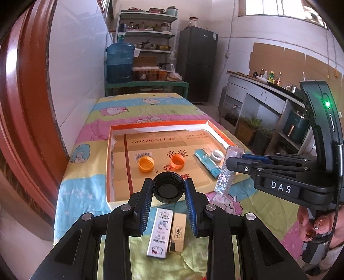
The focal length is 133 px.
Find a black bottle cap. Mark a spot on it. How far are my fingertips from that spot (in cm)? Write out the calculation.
Where the fingertips would meet: at (169, 182), depth ≈ 13.1 cm
Black bottle cap: at (168, 188), depth ≈ 12.3 cm
Forward = object depth − fingertip depth = 12.3 − 13.1 = -0.8 cm
Right of the fingertips ≈ -0.1 cm
Down from the fingertips ≈ 0.4 cm
Total distance = √(forward² + right² + down²) = √((-0.8)² + (-0.1)² + 0.4²) = 0.9 cm
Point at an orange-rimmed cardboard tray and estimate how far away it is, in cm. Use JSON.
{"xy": [160, 125], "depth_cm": 37.3}
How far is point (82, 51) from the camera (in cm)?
31.3
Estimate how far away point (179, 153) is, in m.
0.30
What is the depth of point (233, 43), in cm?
159.7
